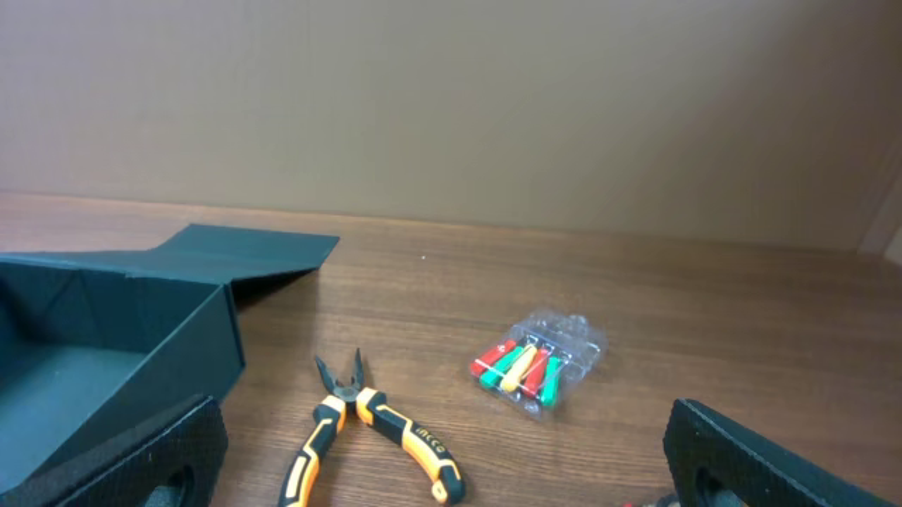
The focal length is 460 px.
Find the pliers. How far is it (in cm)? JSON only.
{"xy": [353, 399], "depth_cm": 32.0}
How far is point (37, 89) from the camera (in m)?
0.589
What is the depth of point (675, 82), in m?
0.535
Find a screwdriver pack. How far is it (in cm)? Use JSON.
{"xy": [530, 368], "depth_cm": 35.5}
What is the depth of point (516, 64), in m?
0.537
